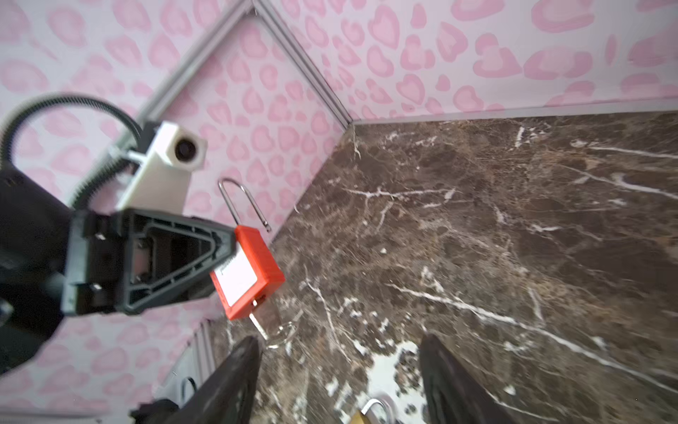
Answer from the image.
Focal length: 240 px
Q: Could you work out how far sideways the hand must move to line up with the padlock at (x=248, y=277)?
A: left 5.5 centimetres
Q: From the fingertips, how far forward (along the gripper axis) is the padlock at (x=248, y=277)?
A: 5.7 centimetres
